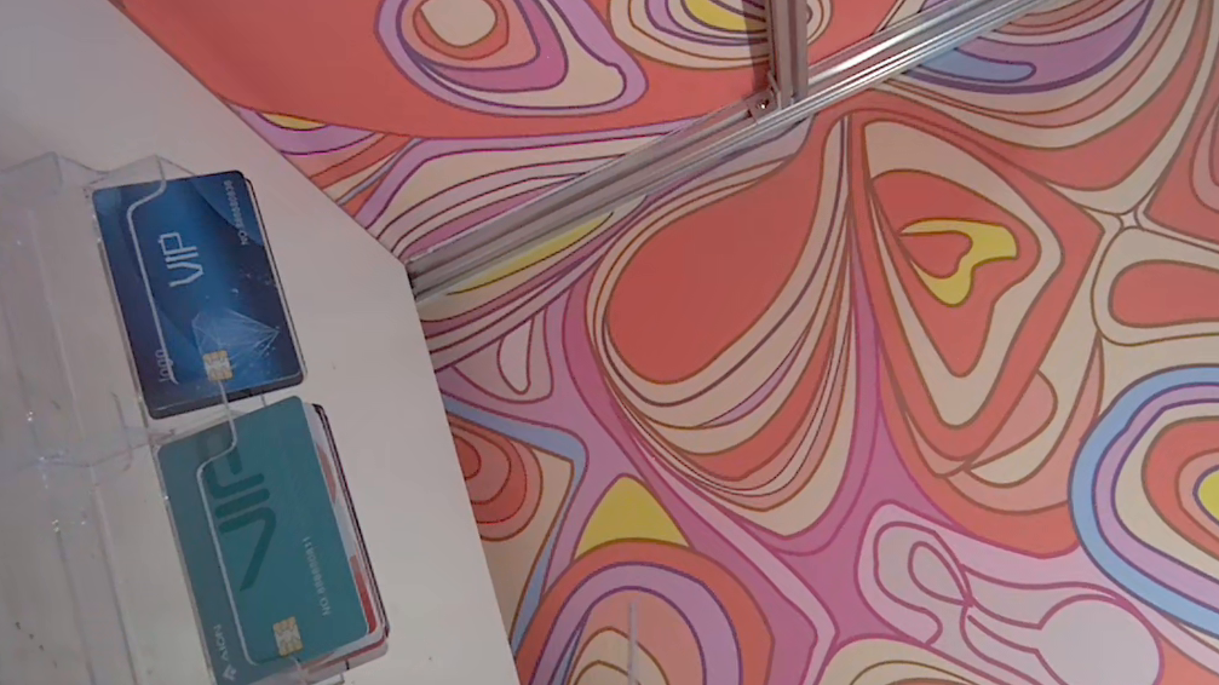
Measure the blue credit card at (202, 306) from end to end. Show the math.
Actual size ≈ 8.8 cm
Endpoints: (168, 180), (228, 400)
Size in pixels = √((228 - 168)² + (400 - 180)²) = 228 px
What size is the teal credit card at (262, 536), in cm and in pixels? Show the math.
Actual size ≈ 8.6 cm
Endpoints: (230, 421), (298, 664)
Size in pixels = √((298 - 230)² + (664 - 421)²) = 252 px
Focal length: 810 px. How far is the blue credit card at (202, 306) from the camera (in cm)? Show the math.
Depth = focal length × actual size / size in pixels = 810 × 8.8 / 228 = 31.3 cm
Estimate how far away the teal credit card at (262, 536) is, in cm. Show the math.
Depth = focal length × actual size / size in pixels = 810 × 8.6 / 252 = 27.6 cm
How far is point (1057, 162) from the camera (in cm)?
80.3
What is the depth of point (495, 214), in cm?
89.3
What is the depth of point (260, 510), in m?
0.291
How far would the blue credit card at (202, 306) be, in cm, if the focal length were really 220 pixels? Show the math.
Depth = focal length × actual size / size in pixels = 220 × 8.8 / 228 = 8.5 cm
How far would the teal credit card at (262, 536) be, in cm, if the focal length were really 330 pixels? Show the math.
Depth = focal length × actual size / size in pixels = 330 × 8.6 / 252 = 11.3 cm
